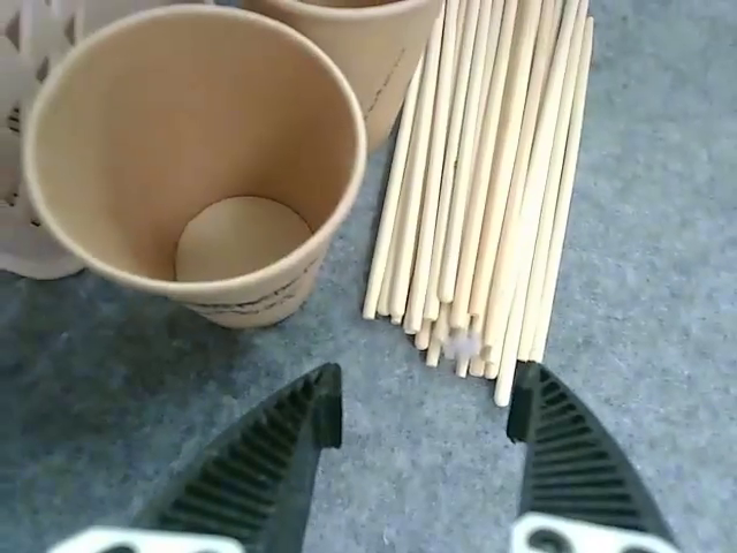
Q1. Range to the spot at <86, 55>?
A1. 4.5 inches

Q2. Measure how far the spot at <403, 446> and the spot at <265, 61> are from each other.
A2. 5.3 inches

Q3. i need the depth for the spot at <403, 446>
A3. 7.4 inches

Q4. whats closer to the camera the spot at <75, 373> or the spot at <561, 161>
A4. the spot at <75, 373>

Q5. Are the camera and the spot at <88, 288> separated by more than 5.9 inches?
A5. yes

